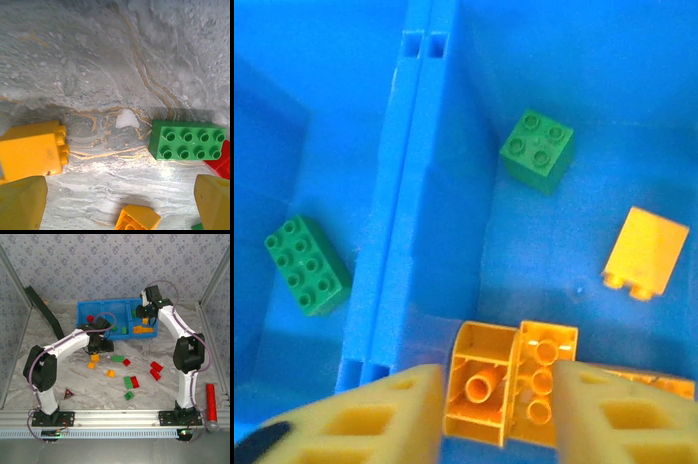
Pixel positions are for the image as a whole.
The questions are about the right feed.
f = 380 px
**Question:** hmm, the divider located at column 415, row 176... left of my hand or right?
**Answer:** left

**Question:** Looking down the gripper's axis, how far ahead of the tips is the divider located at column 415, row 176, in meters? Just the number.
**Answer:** 0.076

